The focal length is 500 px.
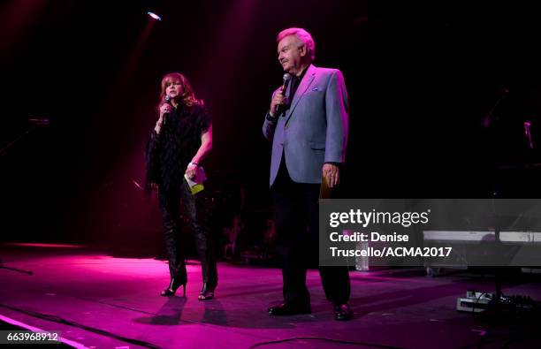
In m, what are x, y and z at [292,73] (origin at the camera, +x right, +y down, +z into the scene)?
(0.13, -0.59, 2.89)

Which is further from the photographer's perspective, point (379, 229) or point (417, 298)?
point (379, 229)

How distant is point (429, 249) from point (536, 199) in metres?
1.71

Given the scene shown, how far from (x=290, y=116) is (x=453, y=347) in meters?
1.43

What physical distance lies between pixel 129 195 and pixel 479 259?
24.7ft

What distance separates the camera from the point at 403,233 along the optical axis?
6922 millimetres

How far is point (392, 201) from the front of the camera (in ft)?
23.2

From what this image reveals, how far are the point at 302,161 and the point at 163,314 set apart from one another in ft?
3.51

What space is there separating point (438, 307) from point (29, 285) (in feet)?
9.35

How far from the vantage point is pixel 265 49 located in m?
8.54

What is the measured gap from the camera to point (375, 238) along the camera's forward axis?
22.2 ft

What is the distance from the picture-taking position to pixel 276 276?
5051 millimetres

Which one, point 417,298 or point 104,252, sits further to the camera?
point 104,252

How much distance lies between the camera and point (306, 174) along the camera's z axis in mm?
2623

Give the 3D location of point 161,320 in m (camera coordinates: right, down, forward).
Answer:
(-0.52, 0.70, 2.37)

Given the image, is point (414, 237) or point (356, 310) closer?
point (356, 310)

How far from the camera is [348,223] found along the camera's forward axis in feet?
22.4

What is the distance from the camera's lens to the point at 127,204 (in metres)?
9.29

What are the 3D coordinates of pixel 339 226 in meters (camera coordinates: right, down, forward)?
(0.90, 0.69, 6.53)

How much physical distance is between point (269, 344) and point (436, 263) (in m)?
4.28

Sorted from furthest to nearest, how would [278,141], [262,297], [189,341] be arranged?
[262,297] > [278,141] > [189,341]

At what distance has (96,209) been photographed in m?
11.1

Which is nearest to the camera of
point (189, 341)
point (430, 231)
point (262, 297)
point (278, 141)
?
point (189, 341)
